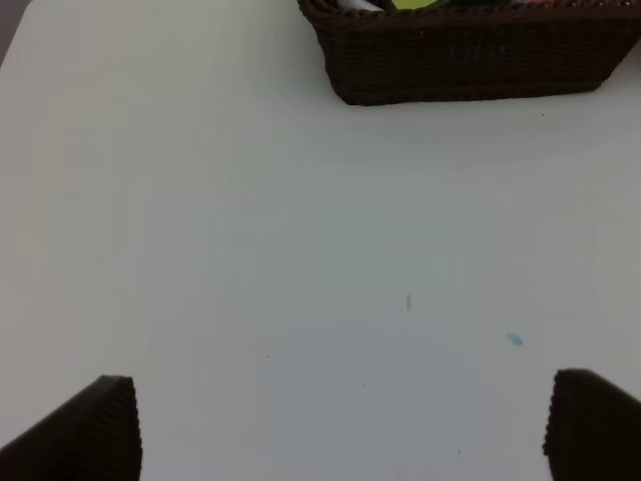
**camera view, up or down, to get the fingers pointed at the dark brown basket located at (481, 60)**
up

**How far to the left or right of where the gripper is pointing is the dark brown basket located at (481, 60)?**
126 mm right

